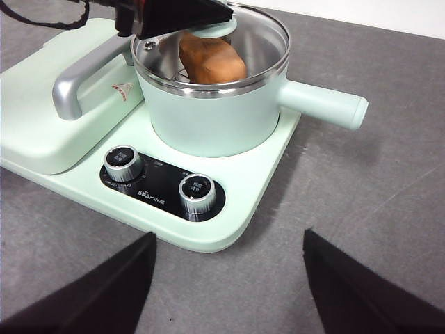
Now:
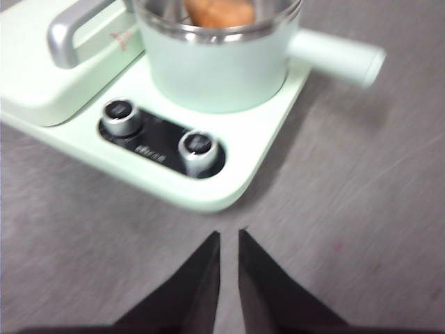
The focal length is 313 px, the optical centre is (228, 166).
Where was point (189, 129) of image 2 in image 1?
[188, 173]
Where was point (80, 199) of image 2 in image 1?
[83, 244]
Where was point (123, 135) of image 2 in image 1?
[125, 180]
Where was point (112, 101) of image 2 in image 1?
[114, 149]
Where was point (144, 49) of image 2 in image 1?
[143, 98]
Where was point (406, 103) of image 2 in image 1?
[397, 137]
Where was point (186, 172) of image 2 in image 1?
[187, 215]
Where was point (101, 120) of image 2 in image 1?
[104, 167]
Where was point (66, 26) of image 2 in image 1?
[71, 82]
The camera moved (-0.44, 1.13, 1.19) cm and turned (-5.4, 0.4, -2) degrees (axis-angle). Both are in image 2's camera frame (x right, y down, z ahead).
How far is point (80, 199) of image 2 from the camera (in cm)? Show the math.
In image 1: (83, 244)
Lens distortion: small
With the camera's turn undone = (83, 244) rotated by (5.4, -0.4, 2) degrees = (81, 208)
Disparity in y = 208 - 199 = 9 px, too small to triangulate
Depth by eye ~ 32.8 cm
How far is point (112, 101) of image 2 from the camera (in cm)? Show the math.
In image 1: (114, 149)
Lens distortion: small
With the camera's turn undone = (114, 149) rotated by (5.4, -0.4, 2) degrees = (112, 115)
Disparity in y = 115 - 101 = 14 px
Pixels from centre = 115 - 166 = -51 px
Depth = (focal length * move down - pixels from centre * move ahead) / disparity = (313 * 1.13 - (-51) * 1.19) / 14 = (353.69 - (-60.69)) / 14 = 414.38 / 14 = 29.6 cm
